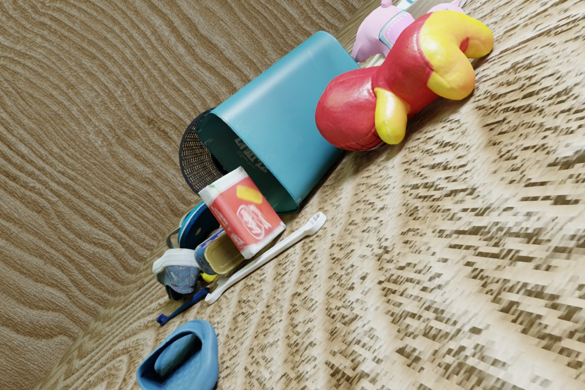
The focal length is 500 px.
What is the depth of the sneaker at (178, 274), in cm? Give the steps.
Edge pixels: (175, 248), (175, 300)
Real size across the line of sight ≈ 9.7 cm
Apparent size = 300 - 248 = 52 px
Depth = focal length × real size / apparent size = 500 × 9.7 / 52 = 93.3 cm
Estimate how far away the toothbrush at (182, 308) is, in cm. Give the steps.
Edge pixels: (157, 322), (209, 288)
Real size across the line of sight ≈ 11.0 cm
Apparent size = √((209 - 157)² + (322 - 288)²) = 62 px
Depth = focal length × real size / apparent size = 500 × 11.0 / 62 = 88.7 cm
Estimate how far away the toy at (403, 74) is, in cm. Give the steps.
Edge pixels: (326, 140), (486, 25)
Real size across the line of sight ≈ 22.9 cm
Apparent size = √((486 - 326)² + (140 - 25)²) = 197 px
Depth = focal length × real size / apparent size = 500 × 22.9 / 197 = 58.1 cm
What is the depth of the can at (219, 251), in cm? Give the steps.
Edge pixels: (200, 269), (233, 243)
Real size across the line of sight ≈ 6.4 cm
Apparent size = √((233 - 200)² + (269 - 243)²) = 42 px
Depth = focal length × real size / apparent size = 500 × 6.4 / 42 = 76.2 cm
